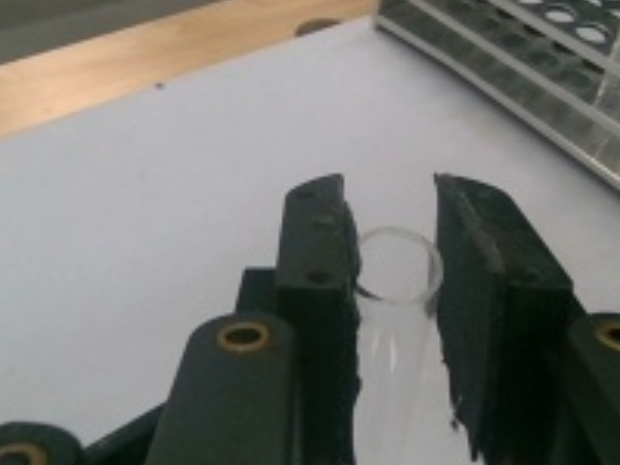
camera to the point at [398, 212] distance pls 36.3 centimeters, roughly.
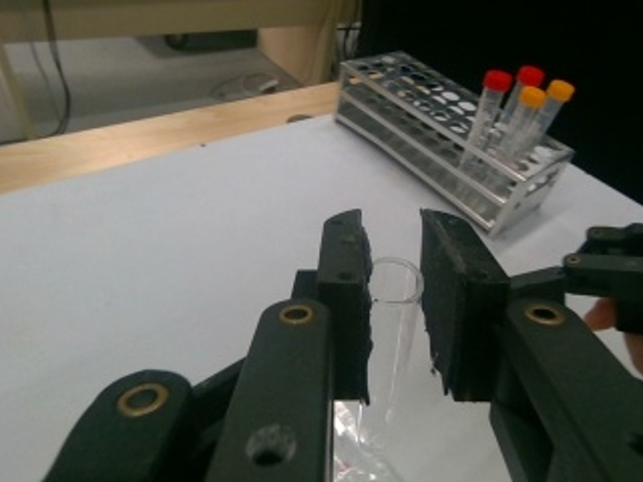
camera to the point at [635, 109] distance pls 86.9 centimeters, roughly.
